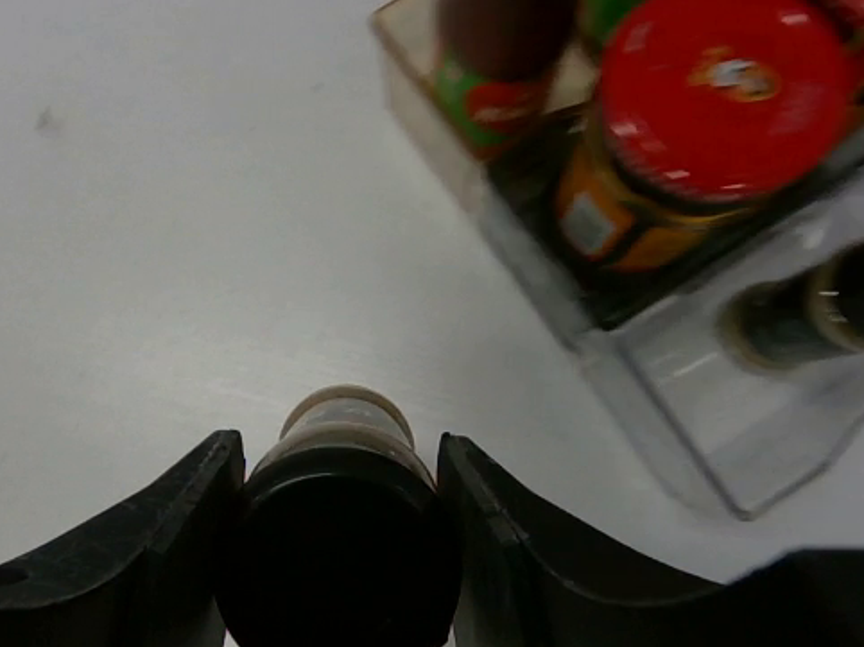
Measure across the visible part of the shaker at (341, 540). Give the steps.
True size ≈ 3.7 cm
Endpoints: (240, 509), (460, 578)
Size in pixels = sqrt((460 - 240)^2 + (578 - 509)^2) = 231 px
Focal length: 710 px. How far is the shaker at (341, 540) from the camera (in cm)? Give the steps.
Depth = focal length * true size / size in pixels = 710 * 3.7 / 231 = 11.4 cm
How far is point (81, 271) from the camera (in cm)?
34.8
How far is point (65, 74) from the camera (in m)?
0.369
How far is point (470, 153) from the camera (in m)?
0.278
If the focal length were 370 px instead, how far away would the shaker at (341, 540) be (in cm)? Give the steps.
Depth = focal length * true size / size in pixels = 370 * 3.7 / 231 = 5.9 cm
